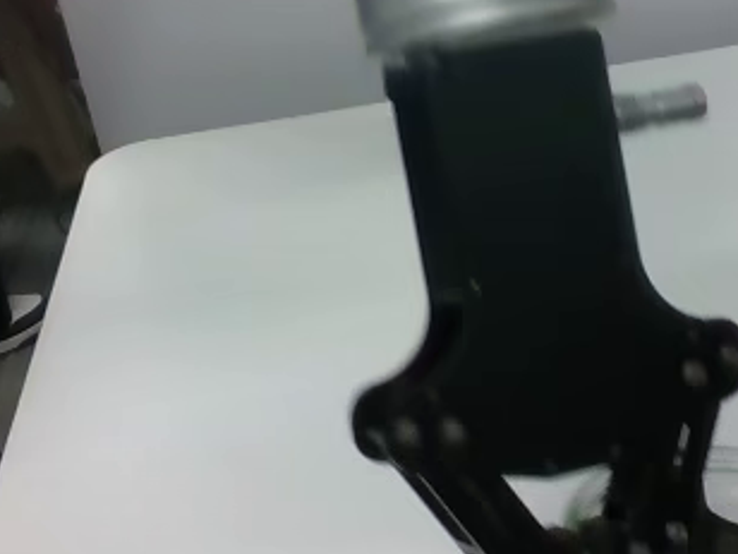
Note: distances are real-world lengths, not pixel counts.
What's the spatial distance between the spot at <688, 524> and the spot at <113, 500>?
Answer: approximately 9 inches
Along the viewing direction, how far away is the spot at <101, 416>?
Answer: approximately 20 inches
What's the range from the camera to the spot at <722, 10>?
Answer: approximately 29 inches
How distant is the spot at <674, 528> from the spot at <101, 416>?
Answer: approximately 10 inches
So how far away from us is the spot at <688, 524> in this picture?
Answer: approximately 12 inches
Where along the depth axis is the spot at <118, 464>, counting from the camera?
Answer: approximately 19 inches
